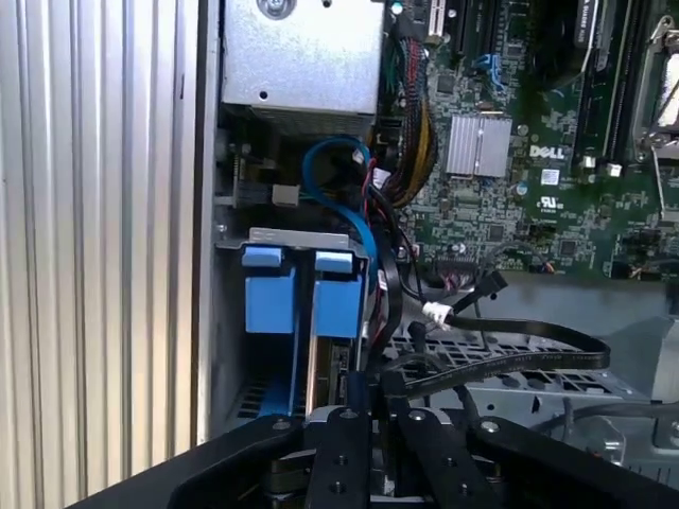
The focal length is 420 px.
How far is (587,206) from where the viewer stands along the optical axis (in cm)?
31.8

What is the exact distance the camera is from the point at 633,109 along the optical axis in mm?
303

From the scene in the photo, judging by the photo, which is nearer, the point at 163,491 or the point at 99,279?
the point at 163,491

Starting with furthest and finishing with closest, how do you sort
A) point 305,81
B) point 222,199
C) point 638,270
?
point 638,270, point 222,199, point 305,81

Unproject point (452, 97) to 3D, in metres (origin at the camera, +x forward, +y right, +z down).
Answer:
(0.304, 0.082, -0.118)

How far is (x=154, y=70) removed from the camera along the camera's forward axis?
32.1 cm

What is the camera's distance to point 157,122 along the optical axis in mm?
327

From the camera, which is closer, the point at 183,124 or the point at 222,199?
the point at 222,199

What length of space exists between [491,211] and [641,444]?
0.590 ft

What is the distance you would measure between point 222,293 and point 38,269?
0.239 meters

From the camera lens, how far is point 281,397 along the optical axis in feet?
0.871

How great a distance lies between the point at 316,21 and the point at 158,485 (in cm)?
16.1

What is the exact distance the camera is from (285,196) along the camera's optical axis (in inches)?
9.24

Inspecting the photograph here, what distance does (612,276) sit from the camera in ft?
1.068

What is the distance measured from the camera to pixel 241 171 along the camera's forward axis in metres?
0.198

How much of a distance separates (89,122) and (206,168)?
0.226 m

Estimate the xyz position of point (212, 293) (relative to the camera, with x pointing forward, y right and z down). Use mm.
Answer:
(180, -55, 15)
